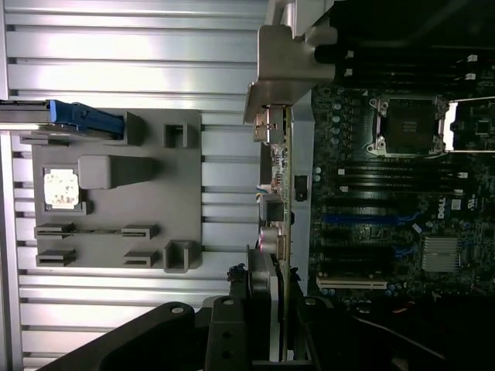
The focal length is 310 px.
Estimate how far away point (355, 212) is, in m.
0.379
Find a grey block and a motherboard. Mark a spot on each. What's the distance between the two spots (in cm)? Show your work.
Grey block: at (182, 256), depth ~ 38.5 cm
Motherboard: at (403, 204), depth ~ 37.7 cm
Offset across the image ~ 28.4 cm
Depth offset = 38.5 - 37.7 = 0.8 cm
Total distance = sqrt(offset across the image**2 + depth offset**2) = sqrt(28.4**2 + 0.8**2) = 28.4 cm
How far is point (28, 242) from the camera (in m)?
0.410
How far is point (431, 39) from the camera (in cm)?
33.5
